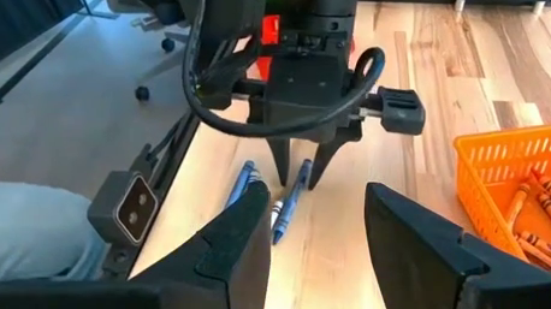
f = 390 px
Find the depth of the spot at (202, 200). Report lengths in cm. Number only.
36.3

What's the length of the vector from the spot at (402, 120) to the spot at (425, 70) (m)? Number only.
0.208

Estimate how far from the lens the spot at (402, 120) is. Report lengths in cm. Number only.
28.9

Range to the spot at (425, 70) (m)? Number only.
0.462

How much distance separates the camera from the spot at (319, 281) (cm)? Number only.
30.3

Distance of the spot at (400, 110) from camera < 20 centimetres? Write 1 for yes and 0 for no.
0

